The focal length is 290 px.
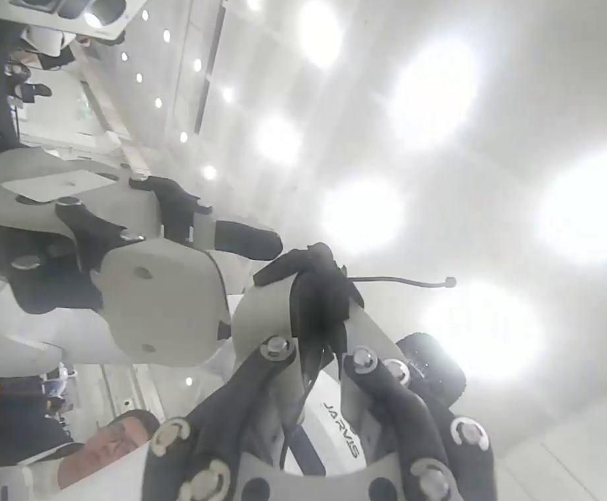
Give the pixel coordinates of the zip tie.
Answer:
(403, 281)

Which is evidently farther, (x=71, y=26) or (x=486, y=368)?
(x=486, y=368)

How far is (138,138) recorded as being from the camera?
6.77 metres

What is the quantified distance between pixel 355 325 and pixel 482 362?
17.673 feet

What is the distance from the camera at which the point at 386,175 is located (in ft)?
15.18

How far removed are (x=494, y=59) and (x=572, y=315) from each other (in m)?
3.57

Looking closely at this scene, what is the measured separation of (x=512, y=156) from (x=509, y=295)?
6.373 feet

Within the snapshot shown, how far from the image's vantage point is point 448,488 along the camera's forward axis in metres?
0.05

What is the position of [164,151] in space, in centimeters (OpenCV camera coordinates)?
(-274.6, -192.0, 650.2)

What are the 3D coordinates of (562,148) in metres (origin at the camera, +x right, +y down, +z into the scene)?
(3.311, -1.274, 3.661)

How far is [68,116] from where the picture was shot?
6.63 metres

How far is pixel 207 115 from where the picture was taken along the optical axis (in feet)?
19.09

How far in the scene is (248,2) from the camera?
5153 mm

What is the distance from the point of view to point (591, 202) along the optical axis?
3575 mm

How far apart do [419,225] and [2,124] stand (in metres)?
4.78

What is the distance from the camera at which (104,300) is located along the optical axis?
0.421ft

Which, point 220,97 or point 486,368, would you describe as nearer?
point 486,368
